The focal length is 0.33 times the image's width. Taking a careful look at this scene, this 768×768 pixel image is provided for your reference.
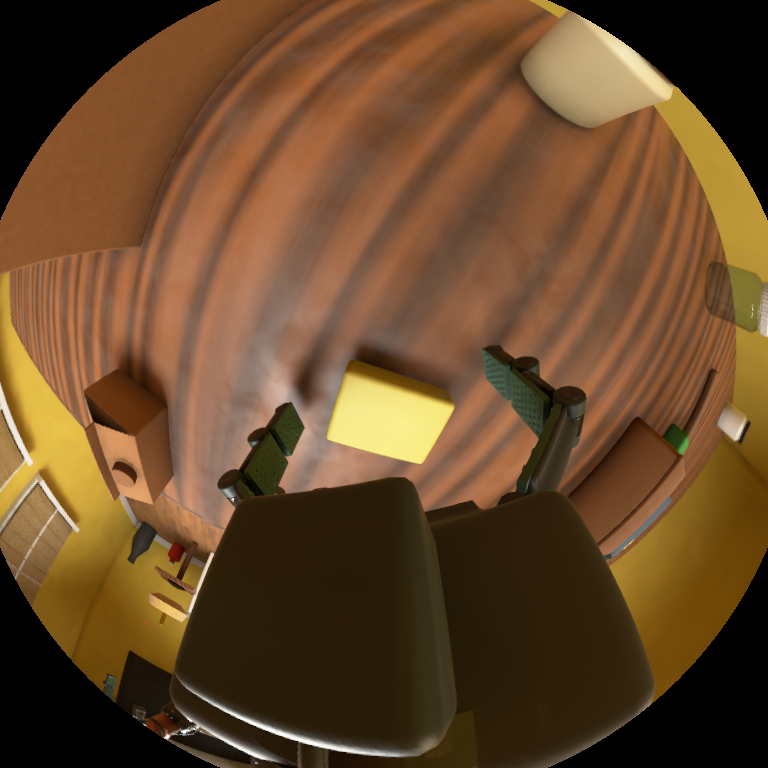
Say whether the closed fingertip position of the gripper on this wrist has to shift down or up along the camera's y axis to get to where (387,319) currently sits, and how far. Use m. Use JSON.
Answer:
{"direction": "up", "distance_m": 0.048}

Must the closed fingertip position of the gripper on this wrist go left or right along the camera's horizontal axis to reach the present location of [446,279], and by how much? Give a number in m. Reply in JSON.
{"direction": "right", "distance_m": 0.039}

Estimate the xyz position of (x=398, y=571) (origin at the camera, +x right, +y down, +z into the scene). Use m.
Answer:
(0.001, 0.018, 0.020)

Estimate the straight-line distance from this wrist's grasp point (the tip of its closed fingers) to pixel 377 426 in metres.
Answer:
0.026

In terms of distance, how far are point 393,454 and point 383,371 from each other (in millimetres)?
64

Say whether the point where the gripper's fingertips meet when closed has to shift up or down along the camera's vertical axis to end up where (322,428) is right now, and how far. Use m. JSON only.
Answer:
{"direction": "down", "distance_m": 0.033}

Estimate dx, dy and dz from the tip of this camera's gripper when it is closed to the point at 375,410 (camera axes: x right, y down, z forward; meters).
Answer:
(-0.008, 0.013, -0.004)

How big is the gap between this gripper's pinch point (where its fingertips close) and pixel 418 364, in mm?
31

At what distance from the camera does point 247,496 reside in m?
0.092

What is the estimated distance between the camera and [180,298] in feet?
0.498

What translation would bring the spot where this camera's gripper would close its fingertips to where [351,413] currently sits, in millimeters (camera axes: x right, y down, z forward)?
(-25, 15, -3)

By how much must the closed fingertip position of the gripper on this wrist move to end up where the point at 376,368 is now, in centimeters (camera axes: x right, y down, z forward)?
(-0.8, -1.5, 0.3)

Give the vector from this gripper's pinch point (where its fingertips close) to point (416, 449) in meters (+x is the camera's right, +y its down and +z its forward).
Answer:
(0.022, 0.045, 0.012)

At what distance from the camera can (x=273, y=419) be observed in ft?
0.507

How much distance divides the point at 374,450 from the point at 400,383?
2.20 inches

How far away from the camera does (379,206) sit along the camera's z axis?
133mm

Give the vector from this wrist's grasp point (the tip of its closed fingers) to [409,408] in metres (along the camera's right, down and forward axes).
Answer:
(0.015, 0.012, -0.004)

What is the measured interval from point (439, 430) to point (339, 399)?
74mm

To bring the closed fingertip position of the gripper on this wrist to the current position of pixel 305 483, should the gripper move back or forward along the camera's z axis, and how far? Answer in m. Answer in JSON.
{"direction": "forward", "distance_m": 0.064}

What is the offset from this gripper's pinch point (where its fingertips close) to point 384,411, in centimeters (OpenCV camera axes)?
(-0.2, 1.4, -0.3)
